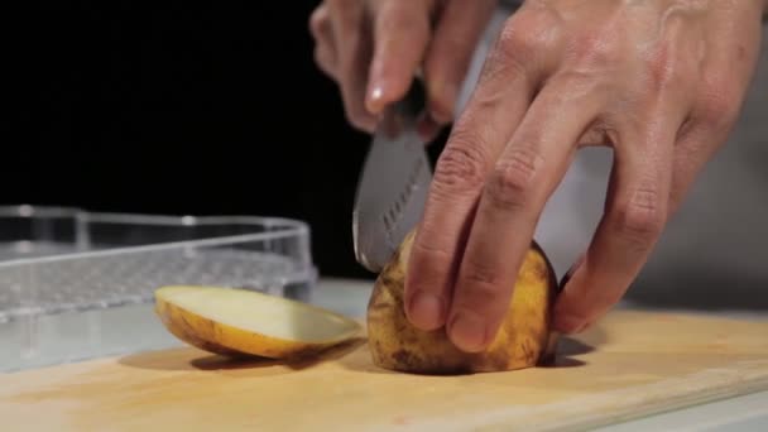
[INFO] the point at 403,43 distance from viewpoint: 76.0 cm.
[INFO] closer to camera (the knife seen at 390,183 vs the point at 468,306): The point at 468,306.
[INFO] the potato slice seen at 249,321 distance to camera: 60.9 cm.
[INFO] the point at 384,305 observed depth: 59.6 cm.
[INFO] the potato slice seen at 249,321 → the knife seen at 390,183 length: 11.1 cm.
